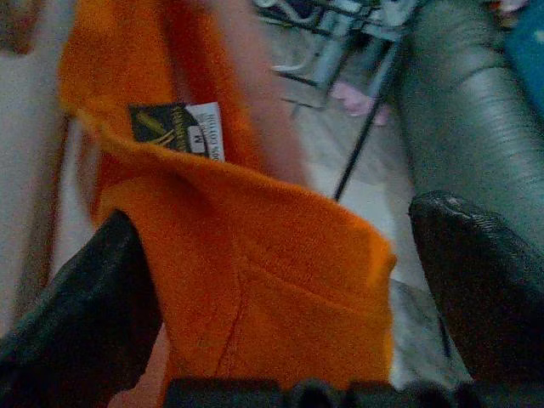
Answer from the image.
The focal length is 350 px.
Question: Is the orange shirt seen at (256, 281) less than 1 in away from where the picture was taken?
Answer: No

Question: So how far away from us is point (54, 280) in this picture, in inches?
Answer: 2.4 in

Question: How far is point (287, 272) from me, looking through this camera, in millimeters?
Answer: 74 mm

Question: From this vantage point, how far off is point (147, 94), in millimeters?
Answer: 99 mm

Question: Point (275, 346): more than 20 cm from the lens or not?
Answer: No

